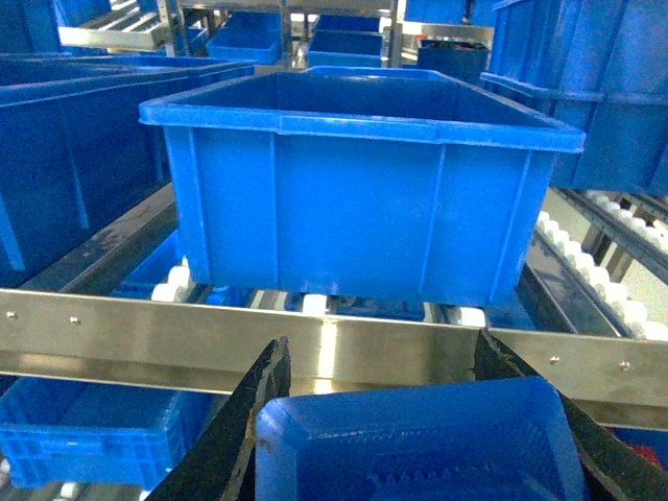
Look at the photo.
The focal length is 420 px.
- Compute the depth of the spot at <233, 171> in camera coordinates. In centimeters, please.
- About 34.1 centimeters.
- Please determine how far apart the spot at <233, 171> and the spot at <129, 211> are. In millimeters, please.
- Estimated: 243 millimeters.
